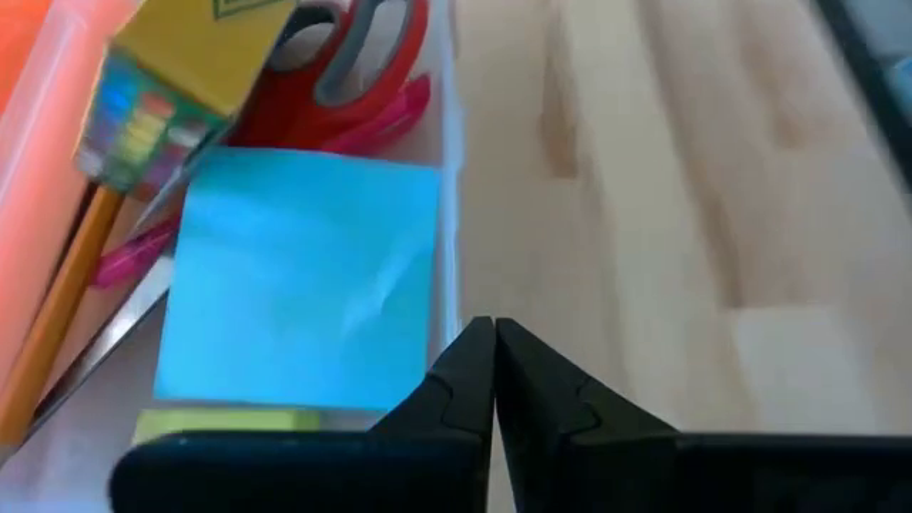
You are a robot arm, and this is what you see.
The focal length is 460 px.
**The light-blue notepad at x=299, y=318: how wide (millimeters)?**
74 mm, roughly.

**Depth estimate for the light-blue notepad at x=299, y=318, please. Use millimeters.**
I'd estimate 133 mm.

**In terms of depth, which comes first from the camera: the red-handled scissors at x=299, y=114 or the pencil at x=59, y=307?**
The pencil is nearer.

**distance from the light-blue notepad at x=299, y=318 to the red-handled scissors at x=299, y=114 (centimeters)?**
About 7.4 cm apart.

